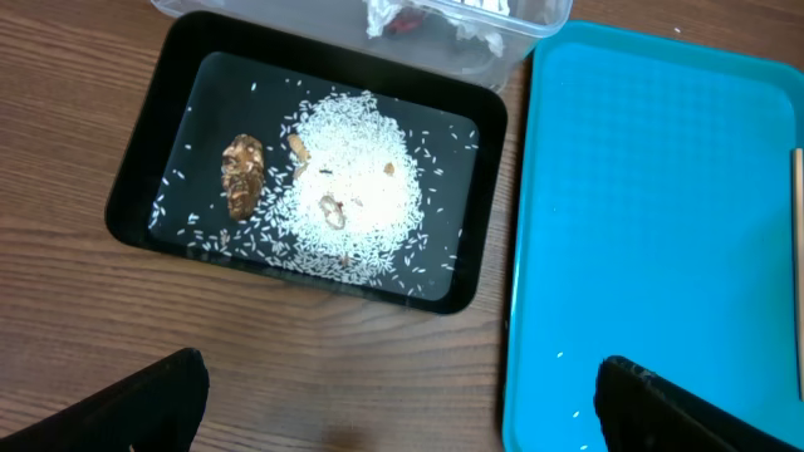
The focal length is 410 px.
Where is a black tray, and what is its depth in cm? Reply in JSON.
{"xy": [239, 44], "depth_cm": 33.2}
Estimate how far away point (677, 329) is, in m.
0.36
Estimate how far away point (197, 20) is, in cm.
31.0
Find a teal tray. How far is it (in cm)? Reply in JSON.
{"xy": [655, 258], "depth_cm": 37.1}
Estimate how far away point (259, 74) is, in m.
0.34
